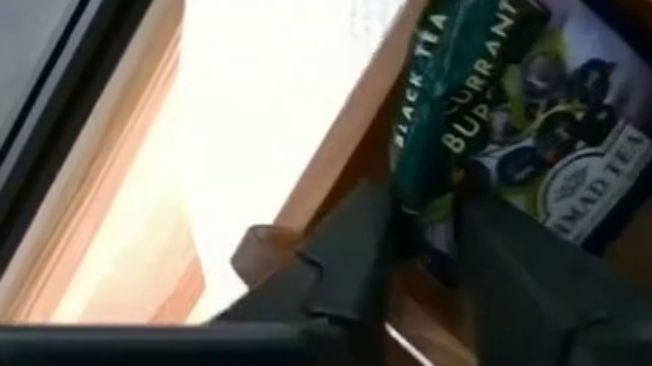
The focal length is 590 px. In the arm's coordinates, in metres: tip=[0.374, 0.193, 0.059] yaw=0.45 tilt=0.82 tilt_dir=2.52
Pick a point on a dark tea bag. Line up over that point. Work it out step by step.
Dark tea bag: pixel (555, 122)
Where the gripper would land: (431, 209)
Error right in the image ≈ 0.025 m
Error up in the image ≈ 0.011 m
Image right, in the arm's axes = (cos(yaw), sin(yaw)) = (cos(0.45), sin(0.45)) = (0.900, 0.435)
Image up, in the arm's axes = (-sin(yaw), cos(yaw)) = (-0.435, 0.900)
Move = error right * image right + error up * image up = 0.025 * (0.900, 0.435) + 0.011 * (-0.435, 0.900) = (0.018, 0.021) m
Target = tip + move = (0.374, 0.193) + (0.018, 0.021) = (0.392, 0.214) m
Distance to move = sqrt(0.018^2 + 0.021^2) = 0.028 m
Lined up already (within 0.02 m)? 0.028 >= 0.02, so no
